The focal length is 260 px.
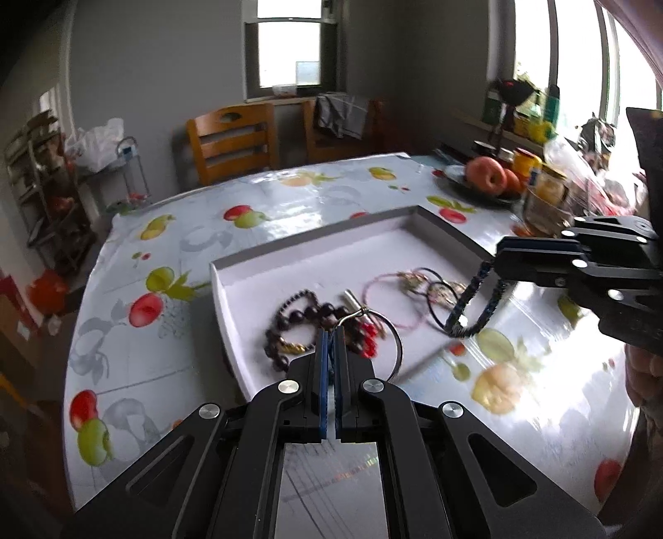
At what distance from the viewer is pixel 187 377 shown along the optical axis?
0.628 feet

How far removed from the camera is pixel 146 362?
196 millimetres

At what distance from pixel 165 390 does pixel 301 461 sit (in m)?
0.14

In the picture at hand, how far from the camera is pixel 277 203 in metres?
0.44

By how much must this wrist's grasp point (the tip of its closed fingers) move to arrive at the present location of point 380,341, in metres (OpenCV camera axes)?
(0.044, 0.027, 0.095)

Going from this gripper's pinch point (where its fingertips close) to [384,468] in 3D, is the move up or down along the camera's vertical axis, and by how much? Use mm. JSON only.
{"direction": "down", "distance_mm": 18}

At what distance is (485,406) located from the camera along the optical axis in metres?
0.17

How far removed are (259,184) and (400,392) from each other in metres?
0.52

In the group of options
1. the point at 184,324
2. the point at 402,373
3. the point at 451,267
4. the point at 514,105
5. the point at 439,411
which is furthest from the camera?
the point at 514,105

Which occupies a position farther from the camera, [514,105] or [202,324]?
[514,105]

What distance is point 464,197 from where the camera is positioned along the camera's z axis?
19.21 inches

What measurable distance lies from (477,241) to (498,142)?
2.574 ft

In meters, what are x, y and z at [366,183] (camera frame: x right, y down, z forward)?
(0.071, -0.189, 0.508)

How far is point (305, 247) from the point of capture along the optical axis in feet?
1.00

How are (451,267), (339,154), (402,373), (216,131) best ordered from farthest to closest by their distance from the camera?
(339,154) > (216,131) > (451,267) > (402,373)

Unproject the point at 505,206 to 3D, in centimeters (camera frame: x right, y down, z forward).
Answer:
(39.8, -15.5, 47.2)

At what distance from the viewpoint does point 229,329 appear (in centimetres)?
21.4

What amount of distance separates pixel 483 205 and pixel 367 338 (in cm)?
43.8

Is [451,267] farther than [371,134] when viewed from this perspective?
No

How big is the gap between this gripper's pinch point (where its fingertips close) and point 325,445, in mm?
95

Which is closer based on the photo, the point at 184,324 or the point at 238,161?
the point at 184,324

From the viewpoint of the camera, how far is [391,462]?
4.9 centimetres

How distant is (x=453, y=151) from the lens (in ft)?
2.15

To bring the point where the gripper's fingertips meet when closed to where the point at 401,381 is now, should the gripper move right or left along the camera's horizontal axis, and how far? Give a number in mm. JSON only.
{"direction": "right", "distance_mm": 58}

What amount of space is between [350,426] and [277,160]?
1303mm

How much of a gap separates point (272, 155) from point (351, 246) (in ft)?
3.39

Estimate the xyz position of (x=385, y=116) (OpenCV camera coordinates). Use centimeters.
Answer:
(29.9, -89.0, 121.9)
